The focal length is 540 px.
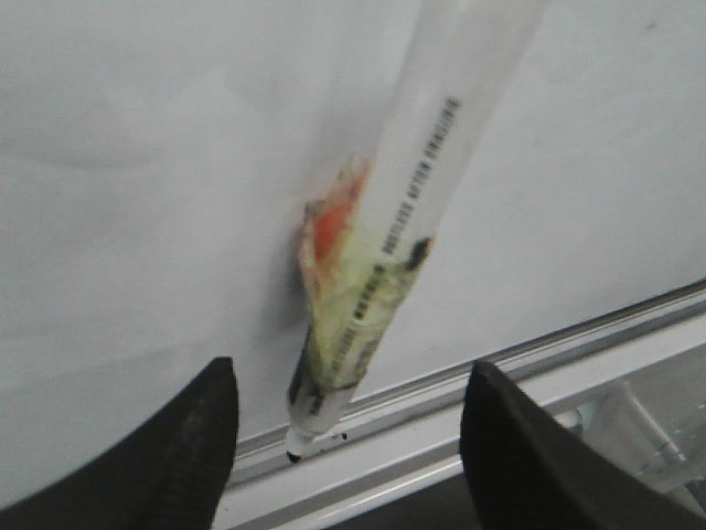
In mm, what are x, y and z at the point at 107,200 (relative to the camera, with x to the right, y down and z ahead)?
(-43, -8, 97)

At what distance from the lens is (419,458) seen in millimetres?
234

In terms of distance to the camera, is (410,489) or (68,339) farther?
(410,489)

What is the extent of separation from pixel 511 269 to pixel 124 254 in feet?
0.350

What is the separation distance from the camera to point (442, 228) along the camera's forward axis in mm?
135

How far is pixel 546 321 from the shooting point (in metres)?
0.195

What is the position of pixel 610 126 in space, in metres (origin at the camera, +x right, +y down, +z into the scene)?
(0.061, -0.028, 0.131)

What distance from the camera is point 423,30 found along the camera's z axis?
0.244ft

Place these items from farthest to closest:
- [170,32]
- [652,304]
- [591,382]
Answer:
1. [591,382]
2. [652,304]
3. [170,32]

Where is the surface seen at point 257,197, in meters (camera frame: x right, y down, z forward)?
(-0.019, -0.009, 0.108)

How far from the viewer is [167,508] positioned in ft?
0.234

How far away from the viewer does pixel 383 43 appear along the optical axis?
0.094 meters

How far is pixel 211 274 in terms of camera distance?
4.67 inches

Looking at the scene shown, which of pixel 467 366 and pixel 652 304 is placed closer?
pixel 467 366

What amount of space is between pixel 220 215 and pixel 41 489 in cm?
10.8

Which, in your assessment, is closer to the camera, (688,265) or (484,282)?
(484,282)

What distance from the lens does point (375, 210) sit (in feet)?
0.301

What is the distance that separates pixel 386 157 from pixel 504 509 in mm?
61

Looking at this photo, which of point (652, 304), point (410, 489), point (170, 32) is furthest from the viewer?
point (410, 489)

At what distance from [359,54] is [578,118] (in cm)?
5.9

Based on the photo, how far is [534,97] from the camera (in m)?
0.115

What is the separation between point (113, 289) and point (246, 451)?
3.57 inches

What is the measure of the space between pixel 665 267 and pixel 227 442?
0.169 metres
